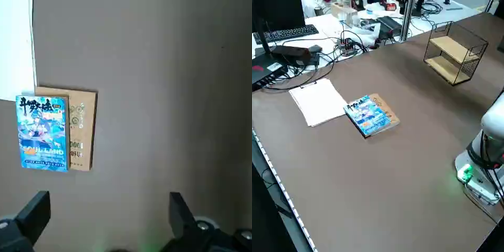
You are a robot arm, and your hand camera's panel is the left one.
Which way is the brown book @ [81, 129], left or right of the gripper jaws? Left.
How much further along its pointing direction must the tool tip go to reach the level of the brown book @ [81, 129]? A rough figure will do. 0.42 metres.
